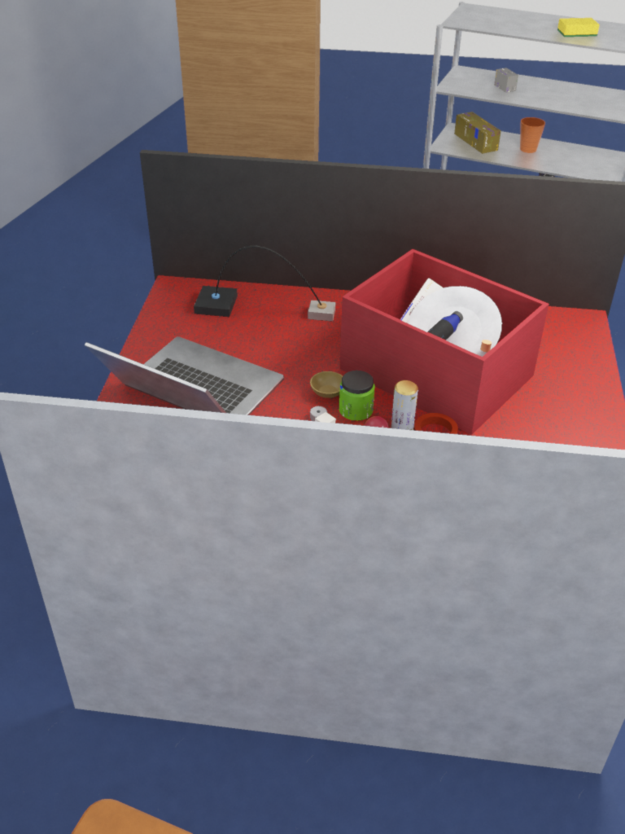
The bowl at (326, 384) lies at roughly 2.28 m from the camera.
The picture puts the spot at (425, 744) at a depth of 2.21 m.
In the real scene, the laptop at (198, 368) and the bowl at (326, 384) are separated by 0.33 m, point to point.
